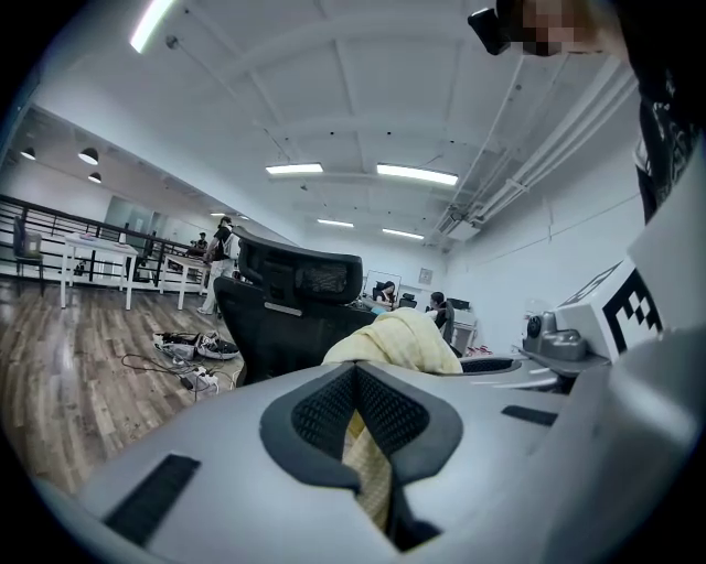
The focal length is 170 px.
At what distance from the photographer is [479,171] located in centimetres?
224.2

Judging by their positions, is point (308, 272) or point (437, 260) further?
point (437, 260)

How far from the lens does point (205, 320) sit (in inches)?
75.43

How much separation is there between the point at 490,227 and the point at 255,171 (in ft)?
18.947

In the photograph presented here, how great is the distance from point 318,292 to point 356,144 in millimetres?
3502

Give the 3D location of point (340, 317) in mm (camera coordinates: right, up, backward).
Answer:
(-30, -94, -417)

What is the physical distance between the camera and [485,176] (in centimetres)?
226.2

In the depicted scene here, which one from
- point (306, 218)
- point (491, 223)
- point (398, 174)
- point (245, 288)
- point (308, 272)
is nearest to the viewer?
point (308, 272)

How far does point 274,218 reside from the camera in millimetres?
4779

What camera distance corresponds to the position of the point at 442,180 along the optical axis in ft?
6.673

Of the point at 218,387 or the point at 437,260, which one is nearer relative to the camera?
the point at 218,387

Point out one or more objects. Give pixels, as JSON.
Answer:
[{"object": "yellow cloth", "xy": [388, 343]}]

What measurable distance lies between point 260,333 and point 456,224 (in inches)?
161.08

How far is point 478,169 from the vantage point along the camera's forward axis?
87.11 inches

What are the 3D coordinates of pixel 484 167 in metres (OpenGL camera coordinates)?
(2.314, 1.978, -2.115)

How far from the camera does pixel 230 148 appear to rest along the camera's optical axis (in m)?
2.595

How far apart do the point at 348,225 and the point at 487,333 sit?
4.783 metres

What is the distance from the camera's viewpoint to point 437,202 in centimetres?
355.7
